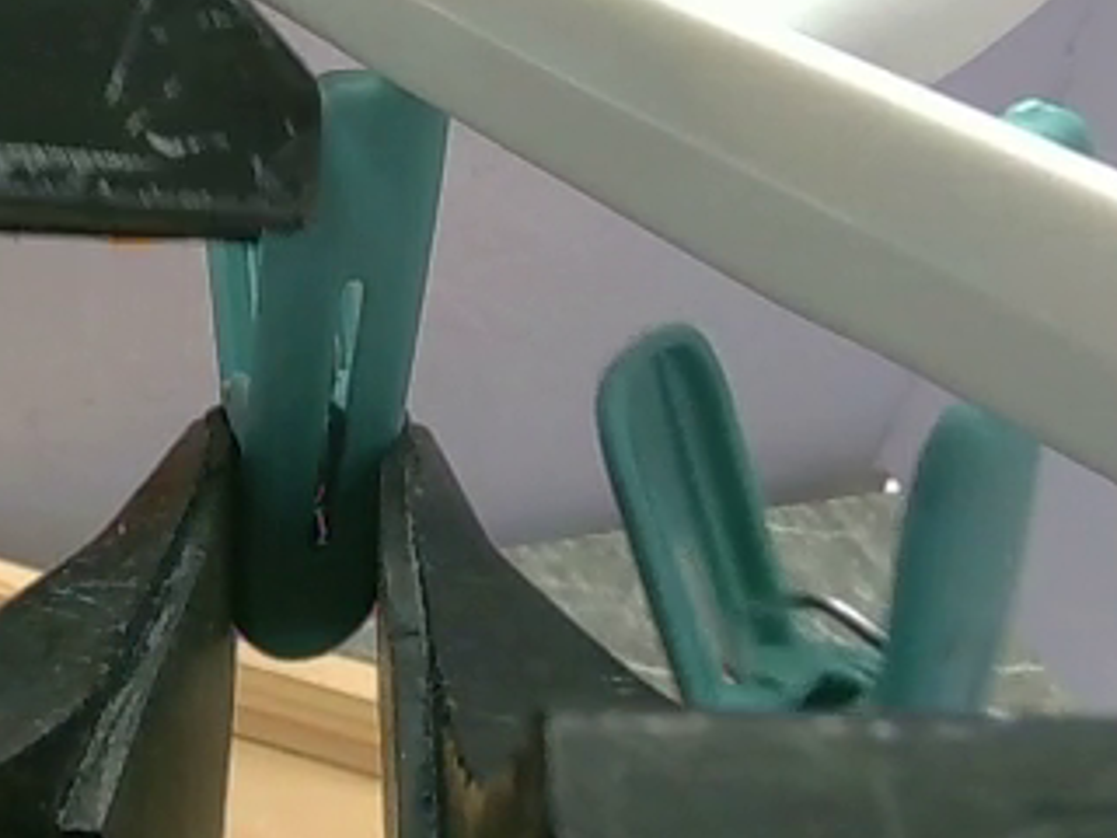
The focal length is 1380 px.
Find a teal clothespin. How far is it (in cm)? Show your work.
Position in the image: (333, 295)
Endpoints: (218, 349), (408, 375)
Span in pixels = √((408 - 218)² + (375 - 349)²) = 192 px
Actual span ≈ 1.8 cm
Distance = focal length · actual span / span in pixels = 1380 · 1.8 / 192 = 12.9 cm
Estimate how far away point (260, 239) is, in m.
0.12
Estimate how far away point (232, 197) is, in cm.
10.4
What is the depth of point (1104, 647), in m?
0.60
